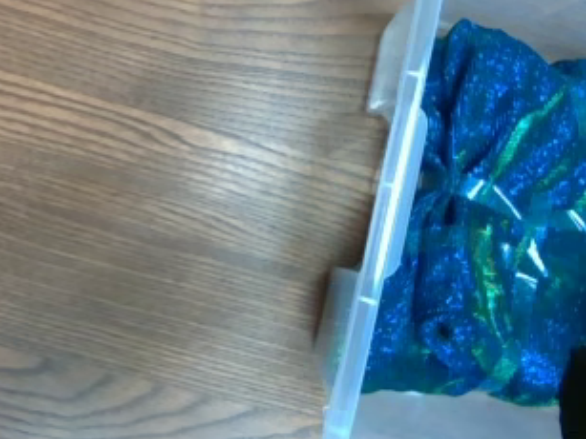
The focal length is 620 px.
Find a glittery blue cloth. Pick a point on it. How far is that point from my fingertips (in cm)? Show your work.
Where the fingertips would meet: at (269, 363), depth ≈ 9.5 cm
Glittery blue cloth: at (508, 285), depth ≈ 33.2 cm
Forward = object depth − fingertip depth = 33.2 − 9.5 = 23.7 cm
Right of the fingertips ≈ 12.6 cm
Down from the fingertips ≈ 4.2 cm
Total distance = √(forward² + right² + down²) = √(23.7² + 12.6² + 4.2²) = 27.2 cm
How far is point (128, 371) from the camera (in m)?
0.382
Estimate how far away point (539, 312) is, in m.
0.338
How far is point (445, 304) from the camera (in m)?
0.315
